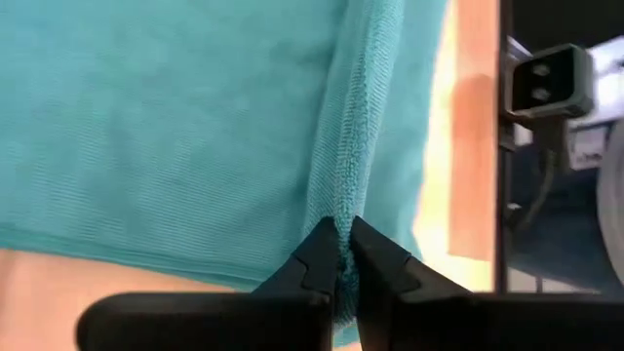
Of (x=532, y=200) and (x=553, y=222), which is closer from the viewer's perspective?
(x=532, y=200)

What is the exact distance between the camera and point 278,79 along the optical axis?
15.2cm

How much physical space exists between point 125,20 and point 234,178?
7.5 cm

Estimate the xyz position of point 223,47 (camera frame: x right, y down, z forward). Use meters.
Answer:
(-0.041, -0.059, 0.141)

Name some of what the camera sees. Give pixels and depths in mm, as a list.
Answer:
- towel (343, 211): 102 mm

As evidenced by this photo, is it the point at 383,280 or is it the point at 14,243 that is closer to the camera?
the point at 383,280

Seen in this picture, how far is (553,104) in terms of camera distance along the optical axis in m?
0.215

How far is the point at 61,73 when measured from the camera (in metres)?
0.111

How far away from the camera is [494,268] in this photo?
22.5cm

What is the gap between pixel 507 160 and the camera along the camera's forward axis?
246mm

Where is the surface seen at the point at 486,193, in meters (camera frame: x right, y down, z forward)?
(0.124, 0.011, 0.228)

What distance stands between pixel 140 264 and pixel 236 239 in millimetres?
36

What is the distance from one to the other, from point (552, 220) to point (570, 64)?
2.164 feet

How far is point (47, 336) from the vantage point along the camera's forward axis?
103 mm

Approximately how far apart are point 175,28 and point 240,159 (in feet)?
0.198

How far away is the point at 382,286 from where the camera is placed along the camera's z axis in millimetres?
65

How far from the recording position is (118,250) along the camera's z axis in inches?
4.45

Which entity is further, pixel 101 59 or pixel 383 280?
pixel 101 59
